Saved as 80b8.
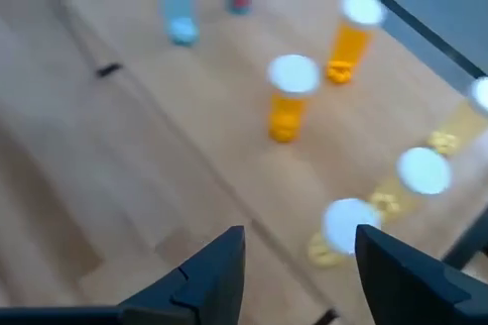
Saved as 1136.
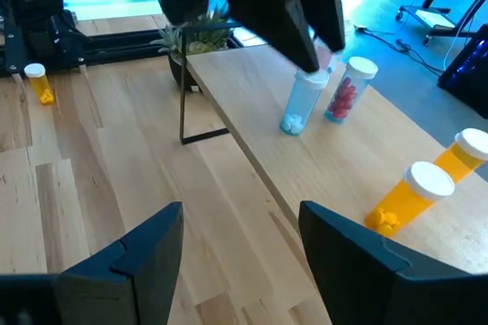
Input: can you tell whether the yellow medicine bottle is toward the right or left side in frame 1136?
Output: left
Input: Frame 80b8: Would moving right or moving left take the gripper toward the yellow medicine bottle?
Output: right
